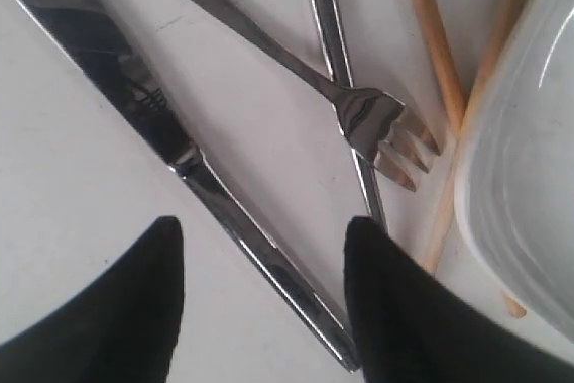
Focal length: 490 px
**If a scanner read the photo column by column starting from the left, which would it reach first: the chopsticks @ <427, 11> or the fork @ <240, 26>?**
The fork.

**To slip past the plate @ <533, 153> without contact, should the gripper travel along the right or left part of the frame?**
Left.

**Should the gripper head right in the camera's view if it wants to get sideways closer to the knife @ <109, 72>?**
No.

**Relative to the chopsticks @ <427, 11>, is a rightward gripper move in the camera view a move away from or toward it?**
Toward.

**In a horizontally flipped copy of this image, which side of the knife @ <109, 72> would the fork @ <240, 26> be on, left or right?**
Left.

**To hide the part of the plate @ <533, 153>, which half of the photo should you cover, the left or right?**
Right.

